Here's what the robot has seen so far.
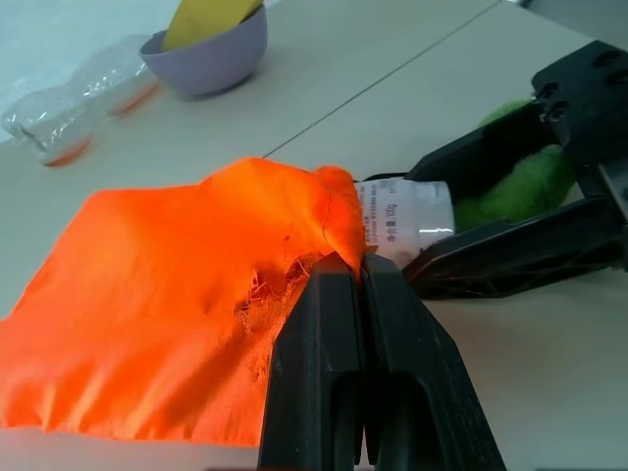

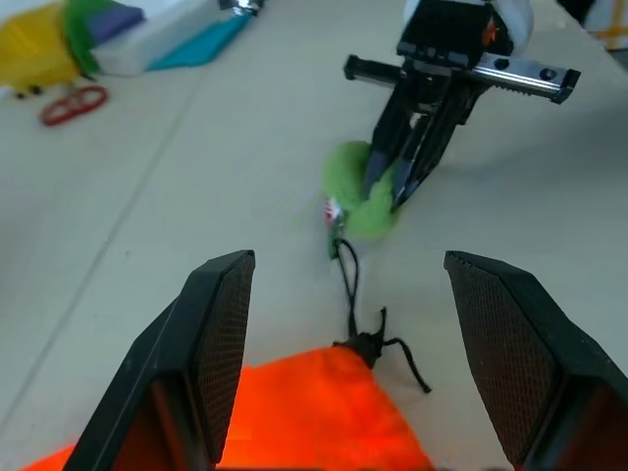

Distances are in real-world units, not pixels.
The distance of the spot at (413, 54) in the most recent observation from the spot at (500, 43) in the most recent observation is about 2.2 inches.
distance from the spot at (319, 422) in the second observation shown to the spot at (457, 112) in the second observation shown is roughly 7.0 inches
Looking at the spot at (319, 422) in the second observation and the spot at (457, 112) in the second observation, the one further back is the spot at (457, 112) in the second observation.
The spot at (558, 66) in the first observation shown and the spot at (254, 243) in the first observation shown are 4.9 inches apart.
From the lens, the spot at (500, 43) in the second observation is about 8.7 inches away.
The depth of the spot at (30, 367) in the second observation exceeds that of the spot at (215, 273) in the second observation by 6.0 inches.
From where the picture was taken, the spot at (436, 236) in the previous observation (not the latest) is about 5.3 inches away.
